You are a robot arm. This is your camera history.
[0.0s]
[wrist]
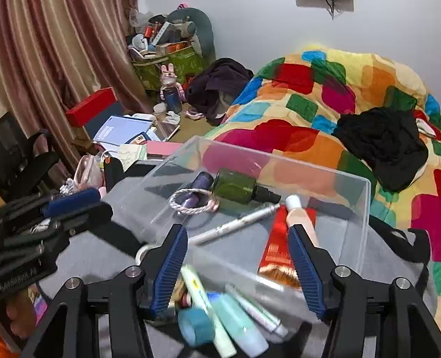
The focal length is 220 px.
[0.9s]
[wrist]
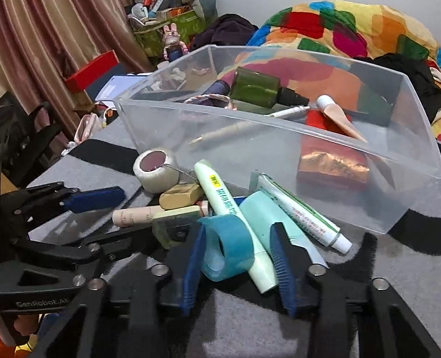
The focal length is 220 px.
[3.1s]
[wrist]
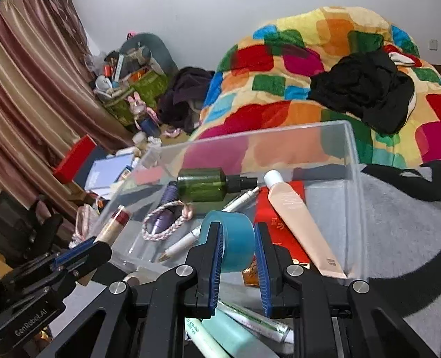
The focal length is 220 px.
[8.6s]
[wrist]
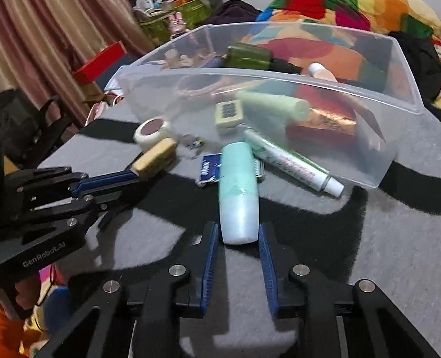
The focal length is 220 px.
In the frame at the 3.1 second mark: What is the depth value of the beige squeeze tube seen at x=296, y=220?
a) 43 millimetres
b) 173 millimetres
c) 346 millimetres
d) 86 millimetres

b)

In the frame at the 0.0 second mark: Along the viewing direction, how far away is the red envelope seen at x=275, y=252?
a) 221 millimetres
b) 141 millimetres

a)

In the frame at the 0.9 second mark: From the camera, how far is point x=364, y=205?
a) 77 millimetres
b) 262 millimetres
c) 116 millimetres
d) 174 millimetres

c)

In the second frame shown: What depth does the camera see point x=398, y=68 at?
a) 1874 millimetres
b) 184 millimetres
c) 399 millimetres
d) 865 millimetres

c)

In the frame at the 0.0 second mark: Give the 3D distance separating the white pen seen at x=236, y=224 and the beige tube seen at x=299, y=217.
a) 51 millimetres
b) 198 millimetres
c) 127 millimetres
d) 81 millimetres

d)

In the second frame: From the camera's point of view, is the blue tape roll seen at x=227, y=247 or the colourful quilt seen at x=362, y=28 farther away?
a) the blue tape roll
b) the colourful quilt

b)

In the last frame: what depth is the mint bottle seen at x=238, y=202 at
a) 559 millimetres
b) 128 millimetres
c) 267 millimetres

b)

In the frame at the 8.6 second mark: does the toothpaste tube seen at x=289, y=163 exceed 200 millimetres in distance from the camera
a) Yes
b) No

b)

